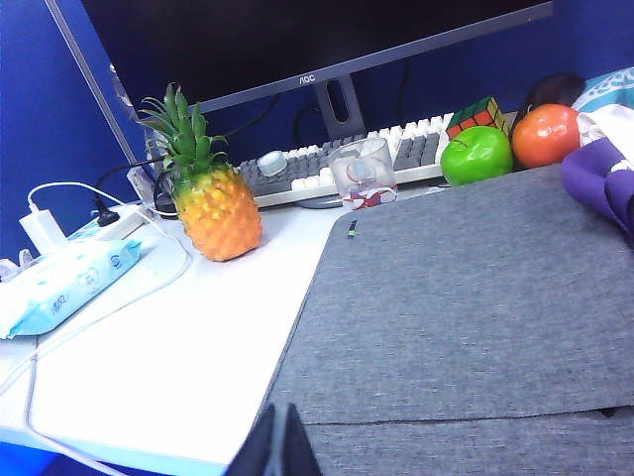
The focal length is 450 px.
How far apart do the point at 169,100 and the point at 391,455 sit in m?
0.481

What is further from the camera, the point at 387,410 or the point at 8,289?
the point at 8,289

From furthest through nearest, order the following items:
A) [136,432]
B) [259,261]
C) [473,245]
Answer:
1. [259,261]
2. [473,245]
3. [136,432]

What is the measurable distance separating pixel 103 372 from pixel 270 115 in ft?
1.724

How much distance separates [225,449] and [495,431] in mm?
186

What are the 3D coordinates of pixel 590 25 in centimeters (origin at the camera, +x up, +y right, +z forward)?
(27.7, 35.3, 59.2)

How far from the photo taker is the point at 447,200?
497 mm

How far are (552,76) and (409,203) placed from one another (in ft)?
0.826

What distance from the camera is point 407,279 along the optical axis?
40.5cm

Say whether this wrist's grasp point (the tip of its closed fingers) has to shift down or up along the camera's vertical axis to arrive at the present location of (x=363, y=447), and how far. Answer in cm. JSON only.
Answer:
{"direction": "down", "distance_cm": 9.1}

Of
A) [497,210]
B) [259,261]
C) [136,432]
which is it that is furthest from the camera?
[259,261]

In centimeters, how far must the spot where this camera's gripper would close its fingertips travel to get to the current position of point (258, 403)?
28.0

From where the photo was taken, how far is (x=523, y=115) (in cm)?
54.1

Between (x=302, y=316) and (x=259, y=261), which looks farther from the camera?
(x=259, y=261)

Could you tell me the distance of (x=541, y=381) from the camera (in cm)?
27.3

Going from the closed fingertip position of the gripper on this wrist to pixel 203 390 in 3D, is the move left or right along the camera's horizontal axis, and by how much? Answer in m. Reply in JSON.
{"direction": "left", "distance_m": 0.094}

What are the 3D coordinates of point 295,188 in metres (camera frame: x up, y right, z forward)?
(0.072, -0.041, 0.682)

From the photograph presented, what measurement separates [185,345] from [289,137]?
1.589 feet

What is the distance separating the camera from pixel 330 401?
315 millimetres

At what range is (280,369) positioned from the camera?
14.19 inches

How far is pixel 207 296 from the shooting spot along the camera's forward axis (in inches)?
21.26

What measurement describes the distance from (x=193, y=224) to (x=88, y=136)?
19.89 inches

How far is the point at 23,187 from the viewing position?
0.795m

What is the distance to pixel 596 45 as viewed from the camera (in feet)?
1.976

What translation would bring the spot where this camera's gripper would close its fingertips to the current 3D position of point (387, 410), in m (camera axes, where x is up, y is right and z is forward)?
(-0.075, 0.051, 0.198)

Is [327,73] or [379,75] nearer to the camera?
[327,73]

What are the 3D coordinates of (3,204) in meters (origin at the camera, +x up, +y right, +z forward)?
(0.053, -0.537, 0.760)
